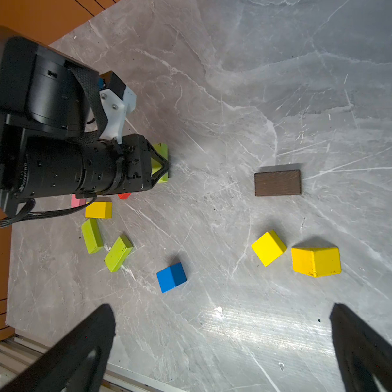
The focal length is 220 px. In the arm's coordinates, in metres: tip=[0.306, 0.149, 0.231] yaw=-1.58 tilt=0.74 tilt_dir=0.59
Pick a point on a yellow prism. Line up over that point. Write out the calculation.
Yellow prism: pixel (316, 261)
Going straight down, the gripper lands at: (293, 251)
Gap right in the image: about 0.027 m
Gap up in the image: about -0.007 m
Image right, in the arm's axes = (cos(yaw), sin(yaw)) = (cos(-1.58), sin(-1.58)) = (-0.009, -1.000)
Image up, in the arm's axes = (-sin(yaw), cos(yaw)) = (1.000, -0.009)
Move = gap right * image right + gap up * image up = 0.027 * (-0.009, -1.000) + (-0.007) * (1.000, -0.009) = (-0.007, -0.027) m
New position = tip + move = (0.306, 0.149) + (-0.007, -0.027) = (0.299, 0.122) m
Distance to move = sqrt((-0.007)^2 + (-0.027)^2) = 0.028 m
Already lined up (within 0.02 m)? 0.028 >= 0.02, so no
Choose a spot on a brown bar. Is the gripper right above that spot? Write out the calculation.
Brown bar: pixel (278, 182)
Going straight down, the gripper lands at: (293, 251)
Gap right in the image: about -0.015 m
Gap up in the image: about 0.083 m
Image right, in the arm's axes = (cos(yaw), sin(yaw)) = (cos(-1.58), sin(-1.58)) = (-0.009, -1.000)
Image up, in the arm's axes = (-sin(yaw), cos(yaw)) = (1.000, -0.009)
Move = gap right * image right + gap up * image up = -0.015 * (-0.009, -1.000) + 0.083 * (1.000, -0.009) = (0.083, 0.014) m
New position = tip + move = (0.306, 0.149) + (0.083, 0.014) = (0.389, 0.163) m
Distance to move = sqrt(0.083^2 + 0.014^2) = 0.084 m
Lined up (within 0.02 m)? 0.084 >= 0.02, so no
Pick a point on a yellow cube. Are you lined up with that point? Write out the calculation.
Yellow cube: pixel (269, 247)
Going straight down, the gripper lands at: (293, 251)
Gap right in the image: about -0.026 m
Gap up in the image: about 0.005 m
Image right, in the arm's axes = (cos(yaw), sin(yaw)) = (cos(-1.58), sin(-1.58)) = (-0.009, -1.000)
Image up, in the arm's axes = (-sin(yaw), cos(yaw)) = (1.000, -0.009)
Move = gap right * image right + gap up * image up = -0.026 * (-0.009, -1.000) + 0.005 * (1.000, -0.009) = (0.005, 0.026) m
New position = tip + move = (0.306, 0.149) + (0.005, 0.026) = (0.311, 0.175) m
Distance to move = sqrt(0.005^2 + 0.026^2) = 0.026 m
Lined up (within 0.02 m)? 0.026 >= 0.02, so no
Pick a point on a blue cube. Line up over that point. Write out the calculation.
Blue cube: pixel (170, 276)
Going straight down, the gripper lands at: (293, 251)
Gap right in the image: about -0.177 m
Gap up in the image: about -0.042 m
Image right, in the arm's axes = (cos(yaw), sin(yaw)) = (cos(-1.58), sin(-1.58)) = (-0.009, -1.000)
Image up, in the arm's axes = (-sin(yaw), cos(yaw)) = (1.000, -0.009)
Move = gap right * image right + gap up * image up = -0.177 * (-0.009, -1.000) + (-0.042) * (1.000, -0.009) = (-0.040, 0.177) m
New position = tip + move = (0.306, 0.149) + (-0.040, 0.177) = (0.266, 0.326) m
Distance to move = sqrt((-0.040)^2 + 0.177^2) = 0.181 m
Already lined up (within 0.02 m)? 0.181 >= 0.02, so no
